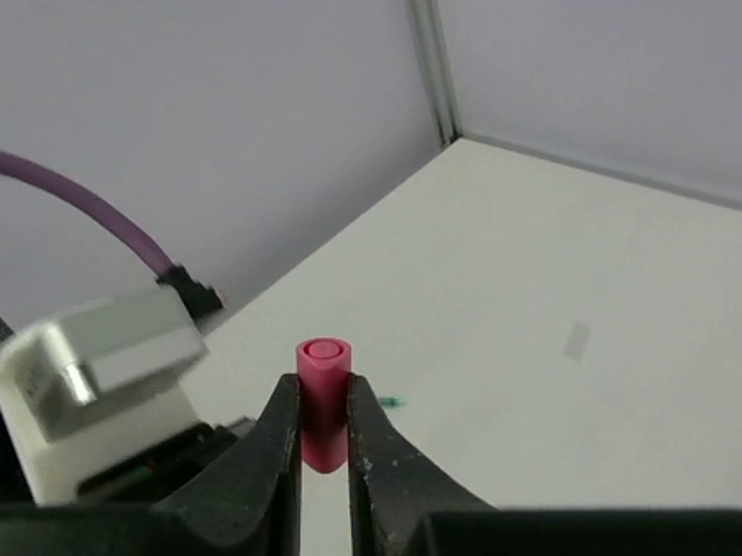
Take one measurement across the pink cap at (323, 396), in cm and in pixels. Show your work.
True size ≈ 3.0 cm
Opposite edges: (323, 338), (323, 473)
Size in pixels = 473 - 338 = 135 px
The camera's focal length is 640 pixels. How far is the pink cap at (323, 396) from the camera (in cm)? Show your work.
Depth = focal length × true size / size in pixels = 640 × 3.0 / 135 = 14.2 cm
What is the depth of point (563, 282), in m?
0.679
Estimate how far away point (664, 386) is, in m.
0.555
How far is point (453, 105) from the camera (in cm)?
96.3
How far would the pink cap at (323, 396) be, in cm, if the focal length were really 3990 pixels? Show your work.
Depth = focal length × true size / size in pixels = 3990 × 3.0 / 135 = 88.7 cm
